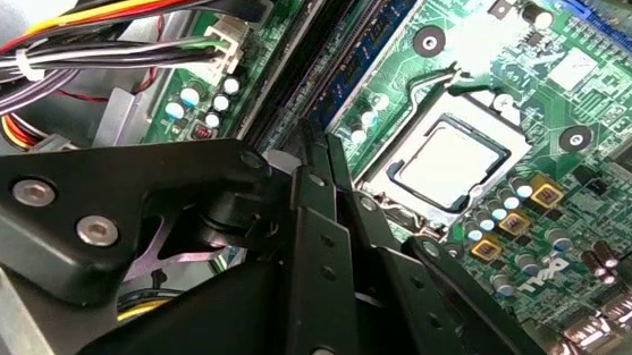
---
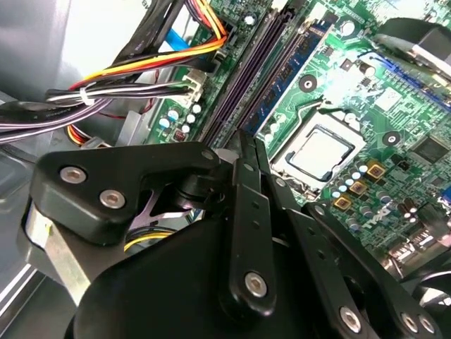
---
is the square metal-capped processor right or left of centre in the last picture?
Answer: Right.
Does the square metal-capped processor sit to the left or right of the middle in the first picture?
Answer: Right.
